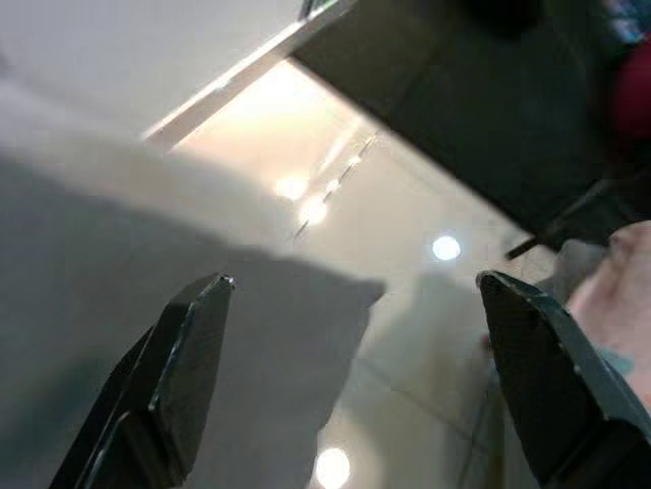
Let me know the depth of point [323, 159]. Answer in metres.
Roughly 1.086 m.

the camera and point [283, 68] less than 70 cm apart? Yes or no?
no

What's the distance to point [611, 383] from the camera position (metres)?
It's roughly 0.068 m from the lens.

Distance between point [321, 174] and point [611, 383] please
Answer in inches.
Close to 40.0 in.

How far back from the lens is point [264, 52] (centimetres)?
Approximately 103.9 cm.

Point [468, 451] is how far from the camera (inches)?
I'd say 34.7 in.

